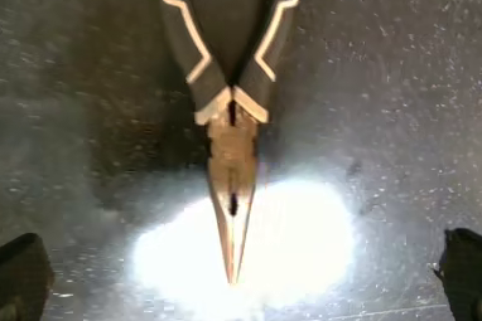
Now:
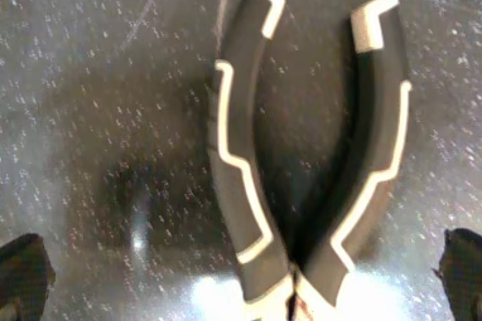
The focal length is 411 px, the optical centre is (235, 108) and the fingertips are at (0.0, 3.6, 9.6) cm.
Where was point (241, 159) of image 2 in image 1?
[180, 1]
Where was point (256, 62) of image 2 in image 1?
out of view
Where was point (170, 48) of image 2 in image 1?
out of view
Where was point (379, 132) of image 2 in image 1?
out of view
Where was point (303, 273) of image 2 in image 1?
[238, 86]
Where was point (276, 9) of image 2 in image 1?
out of view
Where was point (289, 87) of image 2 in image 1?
out of view
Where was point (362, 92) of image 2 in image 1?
out of view
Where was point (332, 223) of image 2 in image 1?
[254, 47]
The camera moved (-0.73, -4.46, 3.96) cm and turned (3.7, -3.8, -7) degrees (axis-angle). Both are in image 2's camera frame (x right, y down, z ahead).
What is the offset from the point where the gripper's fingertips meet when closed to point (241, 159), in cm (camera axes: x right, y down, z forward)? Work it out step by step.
Match in image 1: (180, 1)
Lens distortion: small
With the camera's turn undone = (180, 1) rotated by (-3.7, 3.8, 7) degrees = (220, 25)
Parallax in y = 25 - 159 = -134 px
Pixels from centre = 25 - 108 = -83 px
Depth = (focal length * move down - pixels from centre * move ahead) / parallax = (411 * (-4.46) - (-83) * 3.96) / (-134) = (-1833.06 - (-328.68)) / (-134) = -1504.38 / (-134) = 11.2 cm
Right of the camera = (x - centre x) * depth / focal length = (241 - 235) * 11.2 / 411 = 0.2 cm
Down from the camera = (y - centre y) * depth / focal length = (159 - 108) * 11.2 / 411 = 1.4 cm
Offset = (right, down, depth) - fingertips = (0.2, 1.4, 11.2) - (0.0, 3.6, 9.6) = (0.2, -2.2, 1.6) cm
Would the fingertips close on that exact spot? no
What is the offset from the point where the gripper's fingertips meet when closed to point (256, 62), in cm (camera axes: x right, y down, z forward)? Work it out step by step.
Match in image 1: out of view, so can't triangulate
Estimated depth ≈ 11.3 cm
Right of the camera = (x - centre x) * depth / focal length = (256 - 235) * 11.3 / 411 = 0.6 cm
Down from the camera = (y - centre y) * depth / focal length = (62 - 108) * 11.3 / 411 = -1.3 cm
Offset = (right, down, depth) - fingertips = (0.6, -1.3, 11.3) - (0.0, 3.6, 9.6) = (0.6, -4.9, 1.7) cm
Would the fingertips close on that exact spot? no
